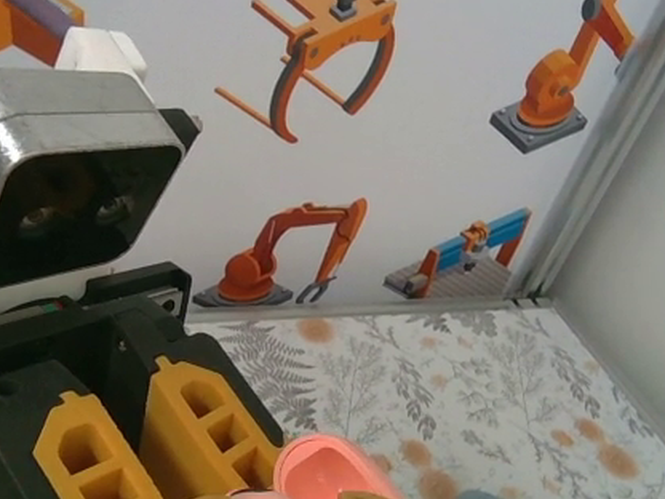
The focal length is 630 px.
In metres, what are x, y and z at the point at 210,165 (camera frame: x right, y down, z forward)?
(-0.126, -0.085, 0.645)

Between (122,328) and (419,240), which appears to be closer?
(122,328)

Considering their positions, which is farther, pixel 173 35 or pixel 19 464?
pixel 173 35

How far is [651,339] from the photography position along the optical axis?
76.9 cm

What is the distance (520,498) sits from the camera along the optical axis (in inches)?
22.48

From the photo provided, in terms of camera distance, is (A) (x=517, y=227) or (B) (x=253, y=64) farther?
(A) (x=517, y=227)

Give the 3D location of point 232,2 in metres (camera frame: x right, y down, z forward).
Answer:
(-0.088, -0.214, 0.557)

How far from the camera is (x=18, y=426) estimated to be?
127mm

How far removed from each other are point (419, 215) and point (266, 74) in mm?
269

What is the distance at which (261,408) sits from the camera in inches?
6.53

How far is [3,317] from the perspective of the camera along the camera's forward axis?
0.493 feet

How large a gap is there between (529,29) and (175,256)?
0.440 metres

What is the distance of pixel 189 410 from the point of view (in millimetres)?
152

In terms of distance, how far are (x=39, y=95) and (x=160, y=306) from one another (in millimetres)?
77

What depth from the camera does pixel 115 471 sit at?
0.130 meters

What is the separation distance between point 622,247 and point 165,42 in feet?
1.950

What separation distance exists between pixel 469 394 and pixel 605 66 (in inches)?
15.17

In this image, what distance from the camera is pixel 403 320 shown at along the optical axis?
2.431 feet

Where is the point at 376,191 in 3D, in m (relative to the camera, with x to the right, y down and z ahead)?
(0.049, -0.065, 0.733)

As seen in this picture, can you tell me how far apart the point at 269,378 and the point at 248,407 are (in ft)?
1.528

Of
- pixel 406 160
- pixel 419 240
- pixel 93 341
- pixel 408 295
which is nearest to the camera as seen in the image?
pixel 93 341

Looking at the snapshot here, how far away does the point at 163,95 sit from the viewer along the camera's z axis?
22.98 inches

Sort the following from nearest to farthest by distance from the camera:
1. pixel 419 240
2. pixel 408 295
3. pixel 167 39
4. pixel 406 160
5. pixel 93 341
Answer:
pixel 93 341, pixel 167 39, pixel 406 160, pixel 419 240, pixel 408 295
